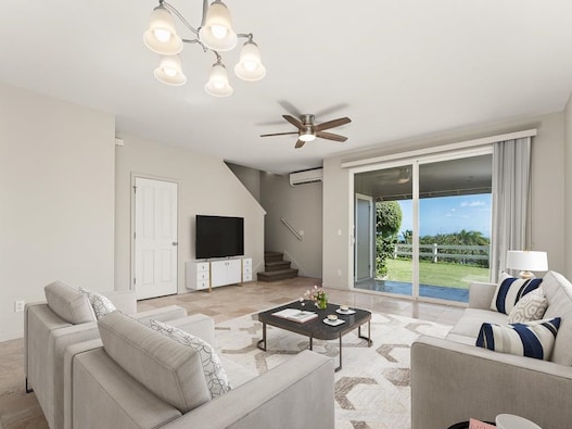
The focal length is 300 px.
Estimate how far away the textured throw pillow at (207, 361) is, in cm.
108.3
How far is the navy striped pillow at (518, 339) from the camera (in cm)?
132.7
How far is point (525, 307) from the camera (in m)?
1.865
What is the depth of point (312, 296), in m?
2.939
